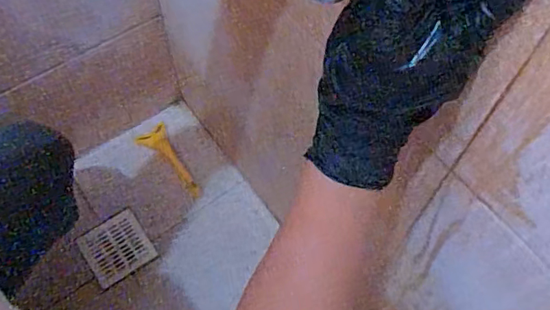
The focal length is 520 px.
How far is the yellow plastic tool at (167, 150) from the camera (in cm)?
90.4
